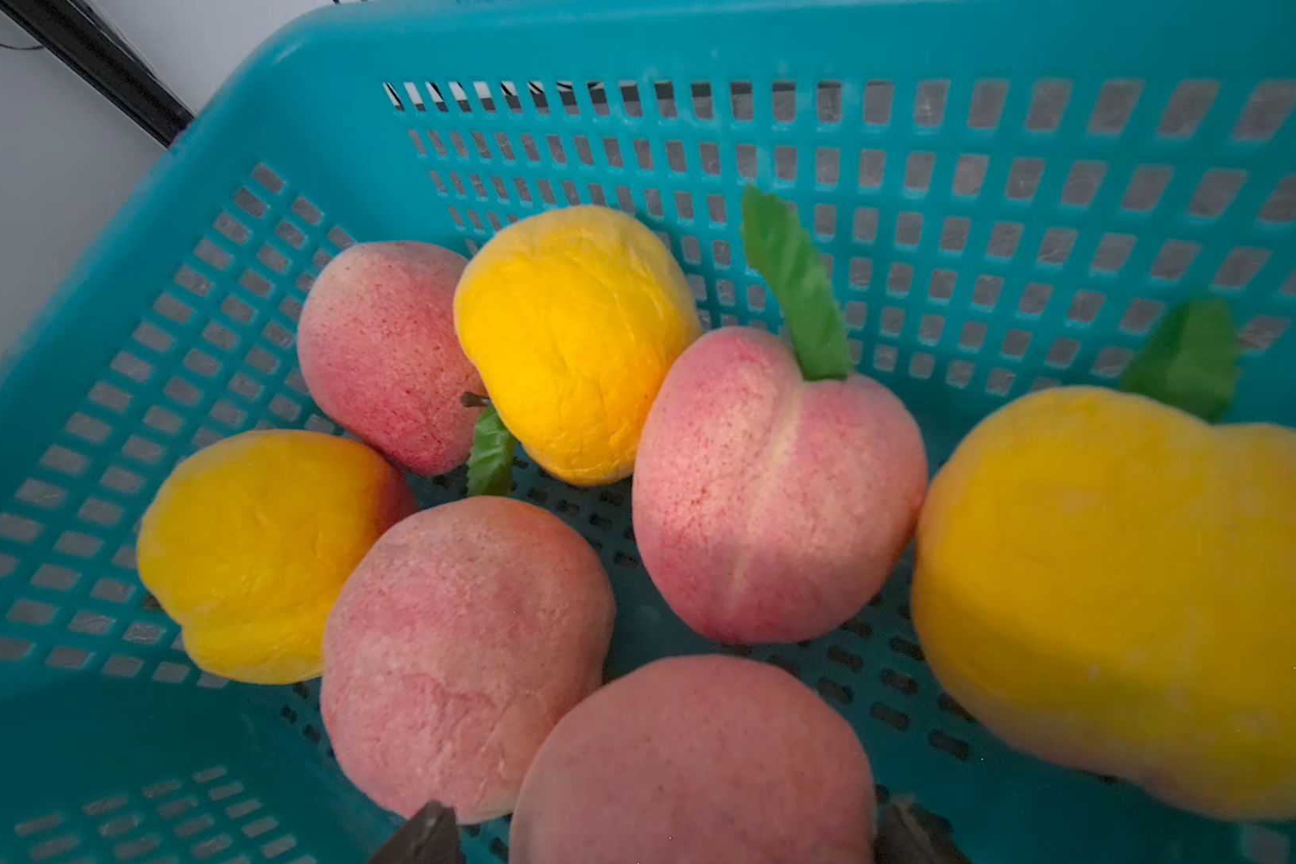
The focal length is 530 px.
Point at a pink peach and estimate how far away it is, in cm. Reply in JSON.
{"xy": [693, 786], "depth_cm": 8.8}
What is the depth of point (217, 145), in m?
0.17
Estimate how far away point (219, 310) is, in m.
0.18
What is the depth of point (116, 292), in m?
0.16
